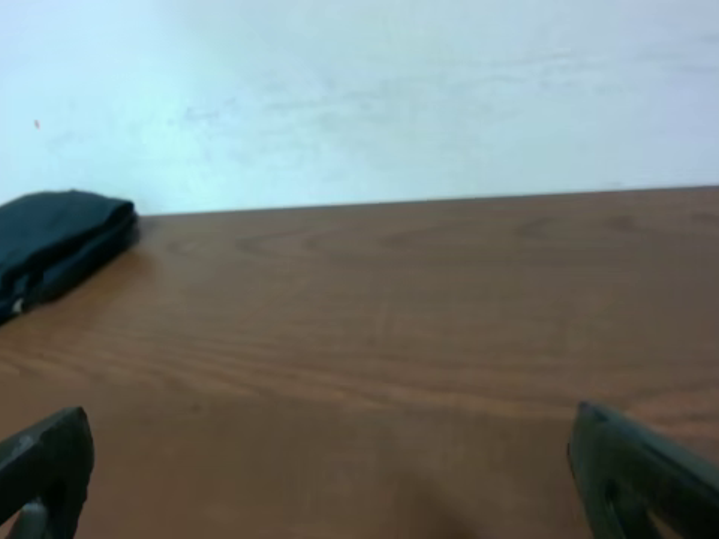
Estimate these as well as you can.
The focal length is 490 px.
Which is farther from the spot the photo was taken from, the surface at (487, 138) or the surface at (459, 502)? The surface at (487, 138).
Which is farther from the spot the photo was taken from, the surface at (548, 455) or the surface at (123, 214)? The surface at (123, 214).
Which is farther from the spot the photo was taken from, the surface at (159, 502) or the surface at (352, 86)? The surface at (352, 86).
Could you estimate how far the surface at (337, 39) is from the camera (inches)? It's about 20.8 in away.
